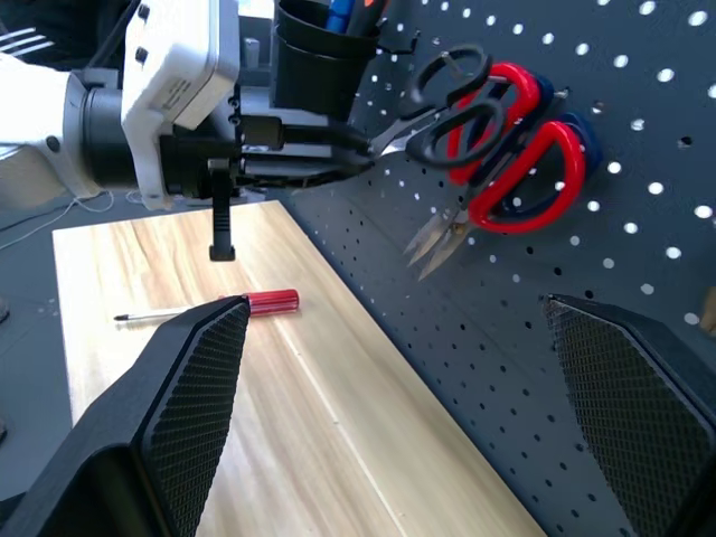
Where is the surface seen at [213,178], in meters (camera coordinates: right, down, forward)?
(-0.076, -0.048, 0.237)

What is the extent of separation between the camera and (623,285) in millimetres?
243

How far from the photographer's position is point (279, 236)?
24.78 inches

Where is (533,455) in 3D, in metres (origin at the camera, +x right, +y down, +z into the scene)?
(0.147, 0.154, 0.360)

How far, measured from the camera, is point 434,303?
16.61 inches

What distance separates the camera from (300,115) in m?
0.24

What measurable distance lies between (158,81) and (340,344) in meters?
0.36

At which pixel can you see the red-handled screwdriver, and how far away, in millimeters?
[273, 302], 499 millimeters

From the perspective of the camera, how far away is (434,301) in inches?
16.57

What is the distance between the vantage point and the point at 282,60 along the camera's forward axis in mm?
360

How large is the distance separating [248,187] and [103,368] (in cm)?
26.9

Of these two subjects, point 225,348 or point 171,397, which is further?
point 225,348

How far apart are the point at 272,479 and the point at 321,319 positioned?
19.1 centimetres

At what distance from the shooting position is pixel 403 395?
1.446 ft

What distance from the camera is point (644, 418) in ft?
0.23

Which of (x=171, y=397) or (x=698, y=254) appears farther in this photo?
(x=698, y=254)

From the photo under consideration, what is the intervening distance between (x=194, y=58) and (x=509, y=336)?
288mm
